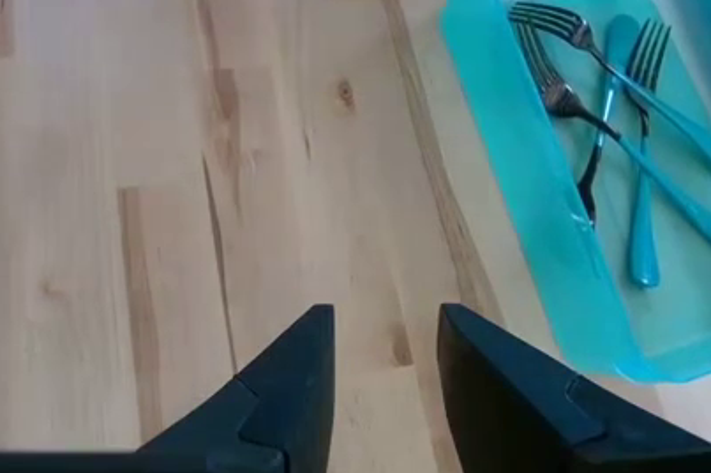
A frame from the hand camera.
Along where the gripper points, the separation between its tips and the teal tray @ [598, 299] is 13.5 cm.
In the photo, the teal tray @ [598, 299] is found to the right of the gripper.
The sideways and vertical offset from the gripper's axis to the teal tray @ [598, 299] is 10.4 cm to the right and 6.0 cm down.
